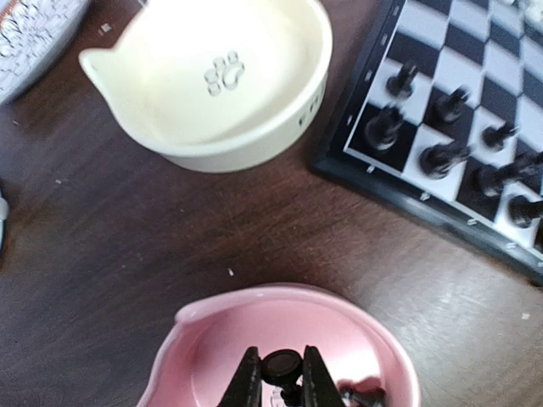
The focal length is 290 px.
Query: What's the camera depth reading for the spot at pixel [103, 186]? Use cm. Round it. Spell it out.
Result: seventeen centimetres
Query: I'd like the distance from the camera to the spot at pixel [71, 122]. Use cm. Round it. Spell it out.
Result: eighteen centimetres
Query: The spot at pixel [377, 163] or the spot at pixel [116, 138], farther from camera?
Result: the spot at pixel [116, 138]
Query: In this photo, does the spot at pixel [384, 286] lie less than 8 centimetres from the point the shot was taken from? Yes or no?
Result: no
Query: What distance is the spot at pixel [131, 376] from the camera at? Use cm. Round it. Spell it out.
Result: fifteen centimetres
Query: Tell me the distance from the viewpoint to the spot at pixel [321, 203]. Use cm. Round it. Spell it out.
Result: fifteen centimetres
Query: Now find how far the spot at pixel [377, 163] is from the spot at pixel [384, 286]. Use cm. Round it. Spell it out.
Result: seven centimetres
Query: How far is the spot at pixel [116, 138] located from the spot at pixel [131, 376]? Use cm. Round it. Spell it out.
Result: sixteen centimetres
